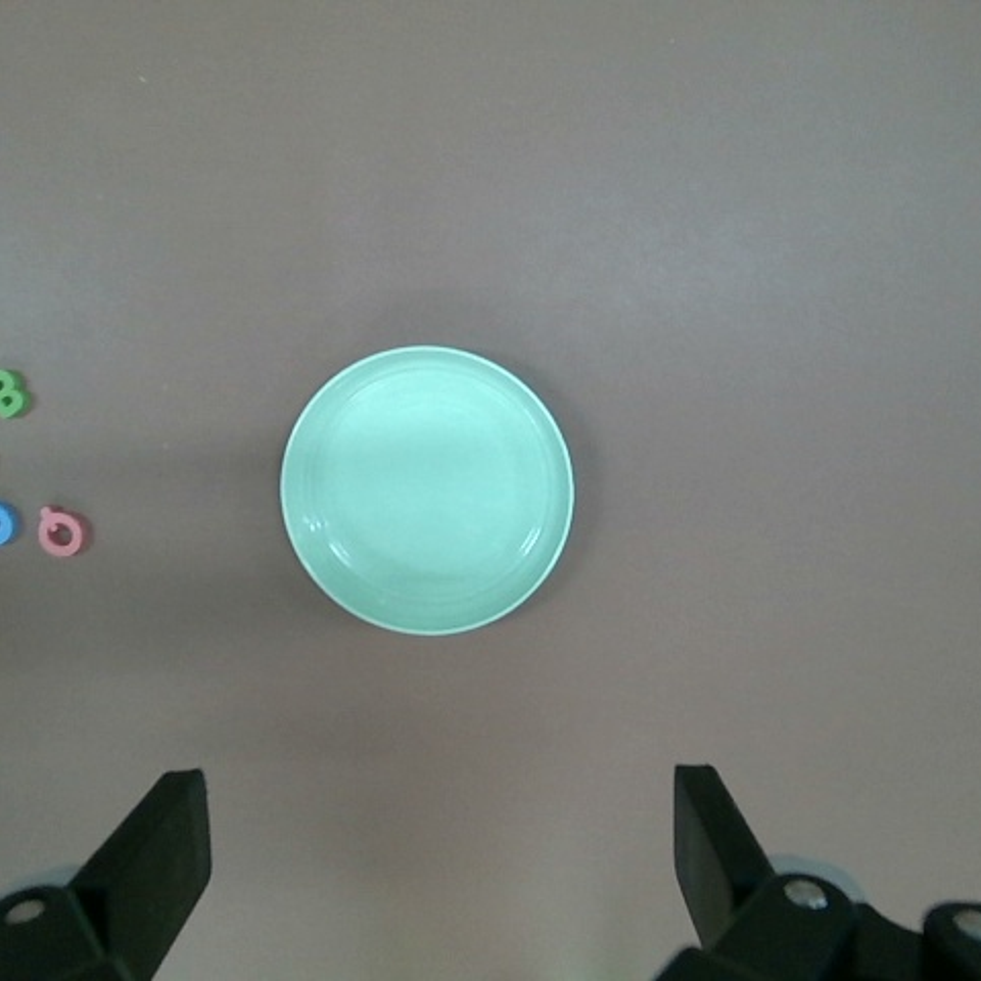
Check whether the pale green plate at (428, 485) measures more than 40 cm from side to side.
No

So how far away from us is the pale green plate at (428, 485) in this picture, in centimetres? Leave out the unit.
55.6

